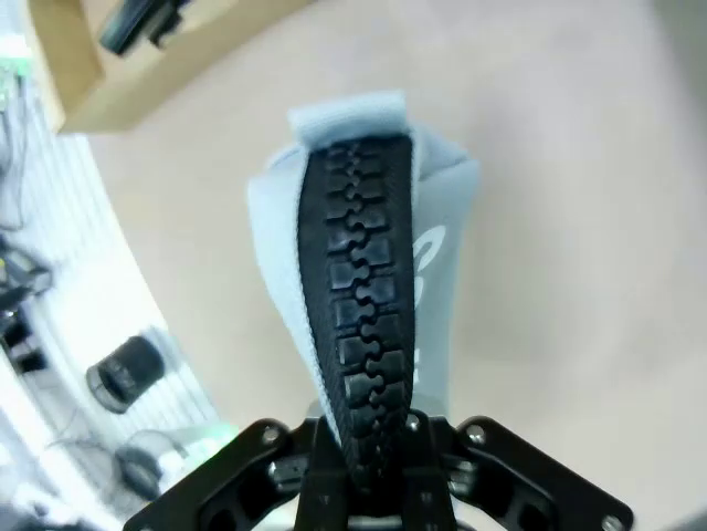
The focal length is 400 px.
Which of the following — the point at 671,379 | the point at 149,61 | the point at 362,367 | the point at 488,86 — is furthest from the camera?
the point at 671,379

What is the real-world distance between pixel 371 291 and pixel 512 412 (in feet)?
0.955

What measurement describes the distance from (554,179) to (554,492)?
0.234 m

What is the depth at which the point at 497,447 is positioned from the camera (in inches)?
3.60

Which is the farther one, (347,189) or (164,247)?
(164,247)

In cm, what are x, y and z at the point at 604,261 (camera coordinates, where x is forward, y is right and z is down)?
(26.3, 18.8, -0.9)

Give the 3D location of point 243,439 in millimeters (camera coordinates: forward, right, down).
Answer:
(99, -29, 44)

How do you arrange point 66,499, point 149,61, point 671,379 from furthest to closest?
point 66,499 > point 671,379 > point 149,61

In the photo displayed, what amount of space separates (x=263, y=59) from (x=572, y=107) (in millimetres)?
225

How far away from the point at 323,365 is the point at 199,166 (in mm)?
265

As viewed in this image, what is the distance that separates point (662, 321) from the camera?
0.265 m

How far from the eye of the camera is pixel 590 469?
32.0 cm

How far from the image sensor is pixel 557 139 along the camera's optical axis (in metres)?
0.245

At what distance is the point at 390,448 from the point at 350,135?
75mm

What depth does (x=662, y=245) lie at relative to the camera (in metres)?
0.248

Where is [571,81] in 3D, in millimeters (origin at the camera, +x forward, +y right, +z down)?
(229, 151, -133)

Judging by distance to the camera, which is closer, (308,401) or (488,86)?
(488,86)

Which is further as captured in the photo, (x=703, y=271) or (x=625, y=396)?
(x=625, y=396)

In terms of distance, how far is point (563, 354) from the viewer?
292 millimetres

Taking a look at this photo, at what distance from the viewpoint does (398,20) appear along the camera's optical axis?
0.240 meters

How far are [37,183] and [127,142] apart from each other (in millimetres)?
382

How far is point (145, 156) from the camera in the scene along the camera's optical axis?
306mm

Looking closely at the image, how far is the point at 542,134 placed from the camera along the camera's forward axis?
246 millimetres
